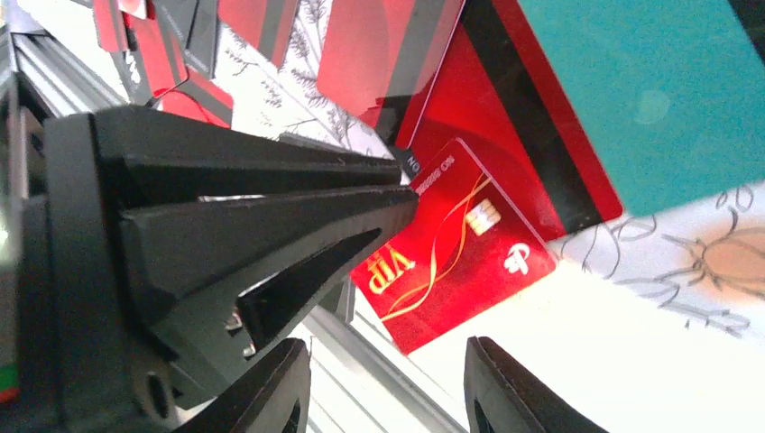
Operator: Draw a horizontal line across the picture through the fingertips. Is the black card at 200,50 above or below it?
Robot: above
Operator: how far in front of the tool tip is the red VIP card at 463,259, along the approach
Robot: approx. 0.050m
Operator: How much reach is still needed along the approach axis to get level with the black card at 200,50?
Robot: approx. 0.162m
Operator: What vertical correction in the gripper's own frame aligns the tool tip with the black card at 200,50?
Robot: 0.065m up
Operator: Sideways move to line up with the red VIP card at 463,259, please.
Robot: 0.025m right
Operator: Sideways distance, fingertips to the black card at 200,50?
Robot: 0.110m left
